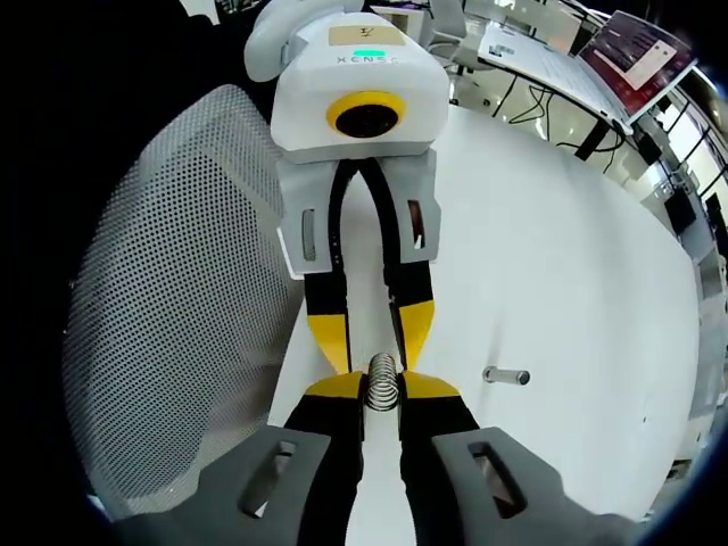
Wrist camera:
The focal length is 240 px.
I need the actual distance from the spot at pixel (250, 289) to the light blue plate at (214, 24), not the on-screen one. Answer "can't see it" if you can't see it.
can't see it
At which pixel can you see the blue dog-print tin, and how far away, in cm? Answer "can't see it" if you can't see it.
can't see it
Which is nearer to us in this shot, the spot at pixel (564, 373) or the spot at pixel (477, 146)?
The spot at pixel (564, 373)
